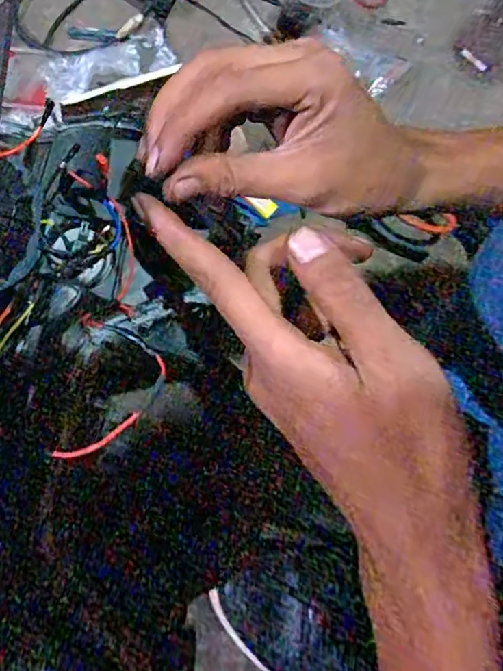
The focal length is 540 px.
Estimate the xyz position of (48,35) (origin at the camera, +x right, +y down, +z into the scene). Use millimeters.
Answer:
(-258, -389, 603)

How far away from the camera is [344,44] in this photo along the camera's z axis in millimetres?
724

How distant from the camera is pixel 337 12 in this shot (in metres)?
0.724

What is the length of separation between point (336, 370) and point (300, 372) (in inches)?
0.55

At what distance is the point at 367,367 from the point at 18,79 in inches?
21.62

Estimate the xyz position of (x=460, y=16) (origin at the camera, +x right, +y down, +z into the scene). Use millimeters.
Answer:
(317, -485, 807)

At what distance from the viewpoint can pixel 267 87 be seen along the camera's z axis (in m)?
0.232

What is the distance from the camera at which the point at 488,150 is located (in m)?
0.325

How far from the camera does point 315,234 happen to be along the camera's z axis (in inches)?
9.92

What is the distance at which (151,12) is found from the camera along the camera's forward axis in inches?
25.08

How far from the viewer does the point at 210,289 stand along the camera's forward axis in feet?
0.814

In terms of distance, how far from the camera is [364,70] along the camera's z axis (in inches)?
28.55

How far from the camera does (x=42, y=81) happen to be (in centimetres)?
58.7

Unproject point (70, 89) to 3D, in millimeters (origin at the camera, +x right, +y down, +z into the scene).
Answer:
(-221, -306, 603)
